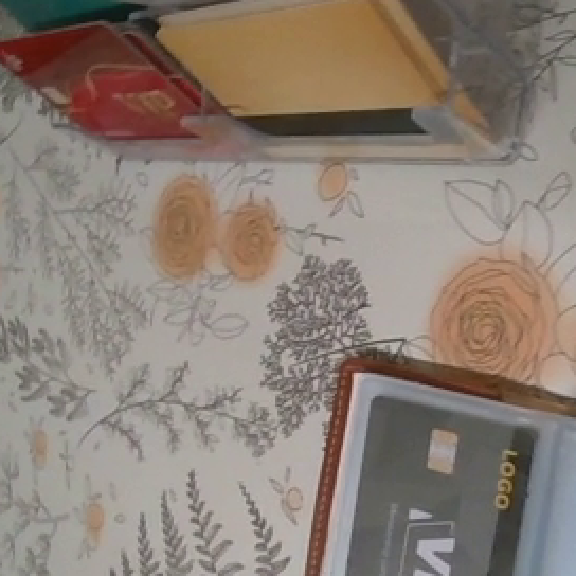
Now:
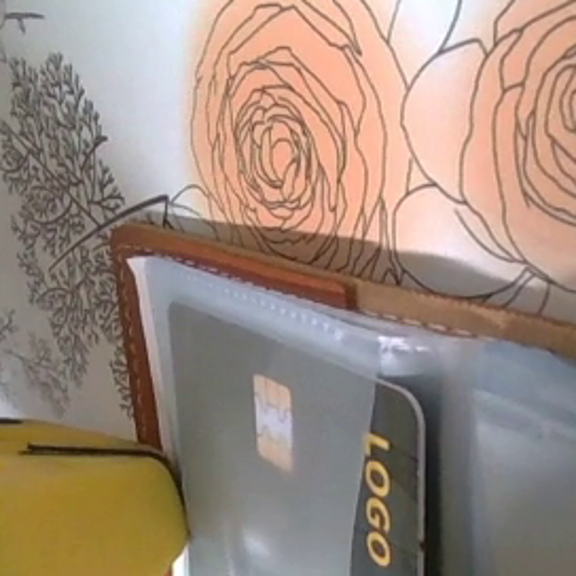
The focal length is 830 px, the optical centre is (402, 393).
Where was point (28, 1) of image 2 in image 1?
[335, 231]
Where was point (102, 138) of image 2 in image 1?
[366, 305]
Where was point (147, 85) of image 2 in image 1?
[409, 287]
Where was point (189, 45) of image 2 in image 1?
[444, 275]
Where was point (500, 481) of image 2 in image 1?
out of view
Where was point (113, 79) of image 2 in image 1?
[386, 279]
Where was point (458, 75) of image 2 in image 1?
out of view
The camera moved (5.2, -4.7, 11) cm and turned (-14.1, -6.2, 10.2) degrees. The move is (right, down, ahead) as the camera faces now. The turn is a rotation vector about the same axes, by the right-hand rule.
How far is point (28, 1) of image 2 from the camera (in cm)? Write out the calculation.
Match in image 1: (335, 231)
Lens distortion: small
Without the rotation = (335, 231) rotated by (14.1, 6.2, -10.2) degrees = (374, 14)
Parallax in x = 374 - 28 = 346 px
Pixels from centre = 374 - 402 = -28 px
Depth = (focal length · move right - pixels from centre · move ahead) / parallax = (830 · 5.2 - (-28) · 11) / 346 = (4316 - (-308)) / 346 = 4624 / 346 = 13.4 cm
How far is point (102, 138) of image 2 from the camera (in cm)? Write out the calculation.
Match in image 1: (366, 305)
Lens distortion: small
Without the rotation = (366, 305) rotated by (14.1, 6.2, -10.2) degrees = (422, 90)
Parallax in x = 422 - 102 = 320 px
Pixels from centre = 422 - 402 = 20 px
Depth = (focal length · move right - pixels from centre · move ahead) / parallax = (830 · 5.2 - 20 · 11) / 320 = (4316 - 220) / 320 = 4096 / 320 = 12.8 cm
